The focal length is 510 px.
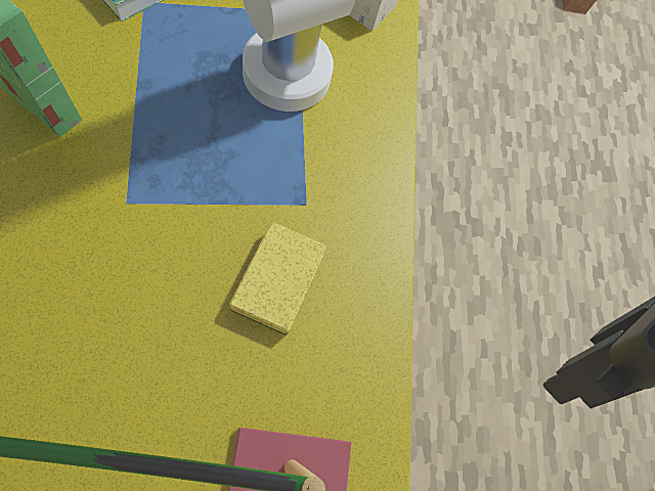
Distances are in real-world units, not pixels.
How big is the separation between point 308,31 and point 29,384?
0.49 metres

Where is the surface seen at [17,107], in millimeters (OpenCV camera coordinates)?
(-387, -172, 632)

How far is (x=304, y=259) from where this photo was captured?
0.59 meters

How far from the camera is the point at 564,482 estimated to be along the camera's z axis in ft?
4.28

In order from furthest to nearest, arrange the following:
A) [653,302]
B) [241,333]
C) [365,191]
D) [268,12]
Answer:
[365,191] > [241,333] > [268,12] > [653,302]

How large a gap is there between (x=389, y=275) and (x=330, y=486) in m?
0.25

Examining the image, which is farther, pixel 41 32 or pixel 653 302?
pixel 41 32

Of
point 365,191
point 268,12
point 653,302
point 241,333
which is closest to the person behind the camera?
point 653,302

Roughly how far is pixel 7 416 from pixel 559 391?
526mm

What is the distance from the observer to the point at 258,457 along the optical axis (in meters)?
0.52

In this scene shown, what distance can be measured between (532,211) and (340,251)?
1.13 meters

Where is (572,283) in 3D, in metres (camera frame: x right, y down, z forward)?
(0.727, 0.114, 1.501)

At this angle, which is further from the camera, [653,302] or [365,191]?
[365,191]

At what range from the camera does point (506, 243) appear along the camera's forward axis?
1515mm

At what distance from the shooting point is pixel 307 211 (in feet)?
2.10

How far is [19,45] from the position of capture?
49.4 cm

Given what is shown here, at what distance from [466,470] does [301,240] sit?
0.97 m

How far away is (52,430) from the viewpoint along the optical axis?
0.52 m

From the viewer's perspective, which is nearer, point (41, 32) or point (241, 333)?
point (241, 333)

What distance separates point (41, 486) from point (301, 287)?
12.79 inches

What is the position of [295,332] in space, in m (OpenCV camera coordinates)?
(-0.037, 0.101, 0.585)

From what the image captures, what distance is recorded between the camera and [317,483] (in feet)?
1.10

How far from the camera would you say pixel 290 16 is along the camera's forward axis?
534mm
